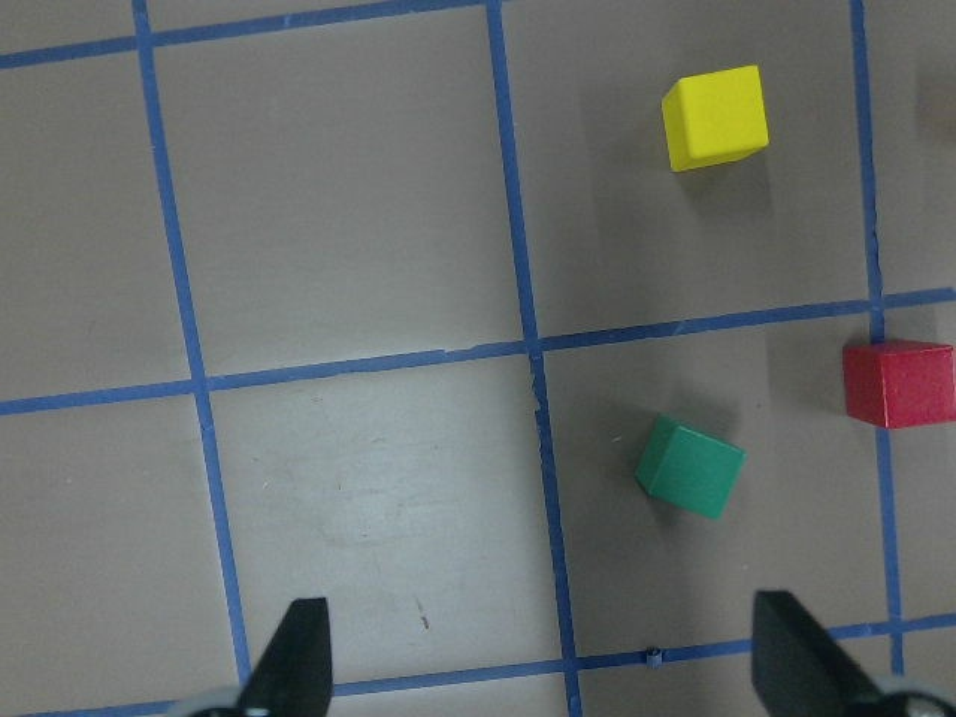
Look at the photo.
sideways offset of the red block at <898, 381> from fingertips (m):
0.255 to the right
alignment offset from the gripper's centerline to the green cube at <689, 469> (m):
0.124 to the right, then 0.045 down
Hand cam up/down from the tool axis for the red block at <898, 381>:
up
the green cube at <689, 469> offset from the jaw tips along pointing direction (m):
0.291
